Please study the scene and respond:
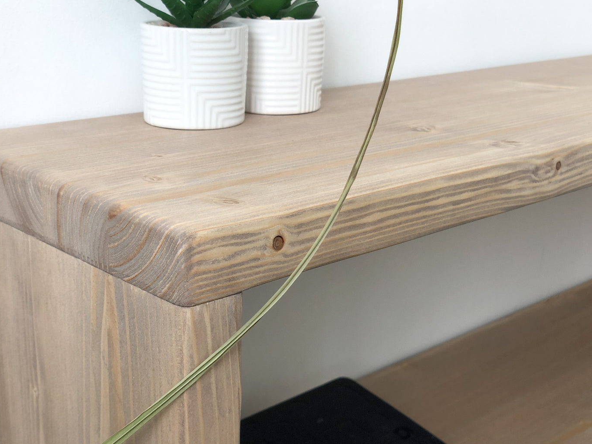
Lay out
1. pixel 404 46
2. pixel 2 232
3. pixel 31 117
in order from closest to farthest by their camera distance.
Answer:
pixel 2 232
pixel 31 117
pixel 404 46

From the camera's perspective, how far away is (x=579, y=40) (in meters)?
1.09

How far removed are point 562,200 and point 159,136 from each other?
2.98 ft

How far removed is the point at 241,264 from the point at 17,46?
0.35 metres

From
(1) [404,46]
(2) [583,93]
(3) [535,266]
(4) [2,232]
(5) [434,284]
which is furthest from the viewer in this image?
(3) [535,266]

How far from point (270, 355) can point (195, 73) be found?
0.44 metres

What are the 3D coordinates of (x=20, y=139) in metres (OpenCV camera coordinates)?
(-0.22, -0.07, 0.51)

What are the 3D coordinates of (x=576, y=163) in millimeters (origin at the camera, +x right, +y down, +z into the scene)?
(219, -46, 496)

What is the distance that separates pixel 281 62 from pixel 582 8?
29.1 inches

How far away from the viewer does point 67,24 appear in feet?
1.88

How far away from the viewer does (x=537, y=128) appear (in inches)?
21.4

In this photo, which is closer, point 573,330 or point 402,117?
point 402,117

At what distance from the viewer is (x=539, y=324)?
1.16 m

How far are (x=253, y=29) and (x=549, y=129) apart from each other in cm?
28

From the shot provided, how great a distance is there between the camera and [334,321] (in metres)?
0.90

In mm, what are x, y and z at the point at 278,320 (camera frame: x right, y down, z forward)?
(-22, 129, 834)

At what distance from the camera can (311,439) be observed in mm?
762

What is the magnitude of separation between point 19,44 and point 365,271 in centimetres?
55

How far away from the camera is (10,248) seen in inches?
17.9

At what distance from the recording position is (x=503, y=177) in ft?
1.46

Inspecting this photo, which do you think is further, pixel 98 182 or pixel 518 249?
pixel 518 249

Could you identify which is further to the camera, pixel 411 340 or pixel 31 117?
pixel 411 340

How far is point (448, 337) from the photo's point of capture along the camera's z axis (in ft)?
3.58
